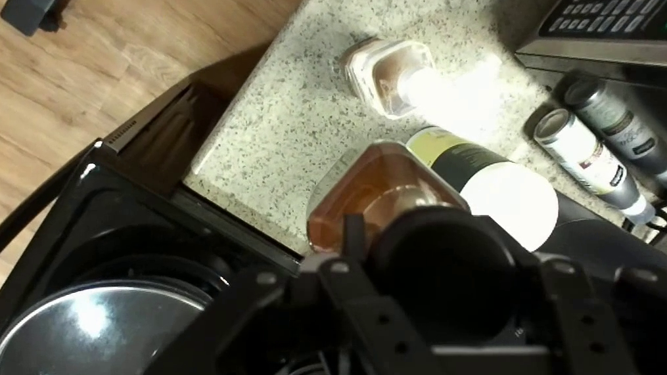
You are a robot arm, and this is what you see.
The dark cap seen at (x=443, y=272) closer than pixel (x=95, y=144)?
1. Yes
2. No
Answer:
1.
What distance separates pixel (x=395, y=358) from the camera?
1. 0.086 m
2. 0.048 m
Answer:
1.
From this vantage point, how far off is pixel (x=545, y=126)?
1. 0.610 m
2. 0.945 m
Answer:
1.
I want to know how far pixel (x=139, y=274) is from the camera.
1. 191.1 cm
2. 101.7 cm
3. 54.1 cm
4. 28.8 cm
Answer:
3.
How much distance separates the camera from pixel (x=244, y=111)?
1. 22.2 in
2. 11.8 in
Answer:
1.
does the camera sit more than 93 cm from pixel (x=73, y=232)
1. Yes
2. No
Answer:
2.
